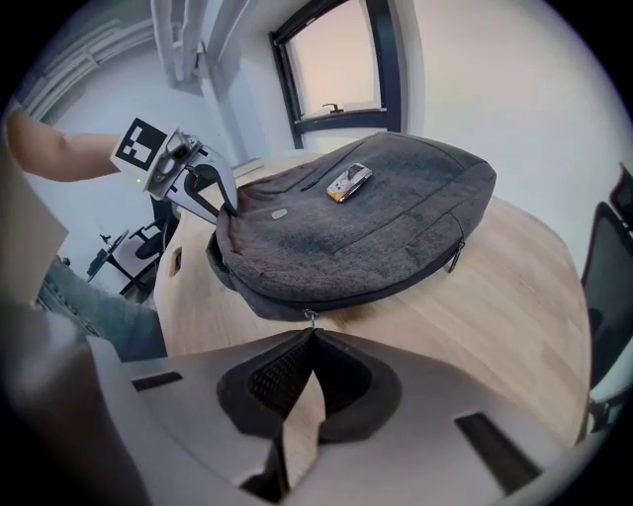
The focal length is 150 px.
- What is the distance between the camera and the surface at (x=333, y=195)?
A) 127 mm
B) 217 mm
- B)
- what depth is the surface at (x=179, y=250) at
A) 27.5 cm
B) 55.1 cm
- A)
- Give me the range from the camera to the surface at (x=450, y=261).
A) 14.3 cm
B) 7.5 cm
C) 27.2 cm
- A)
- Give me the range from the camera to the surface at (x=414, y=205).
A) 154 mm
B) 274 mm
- A)
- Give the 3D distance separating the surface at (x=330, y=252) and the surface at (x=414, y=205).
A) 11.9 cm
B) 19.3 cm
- A)
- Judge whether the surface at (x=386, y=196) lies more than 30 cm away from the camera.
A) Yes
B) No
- B)
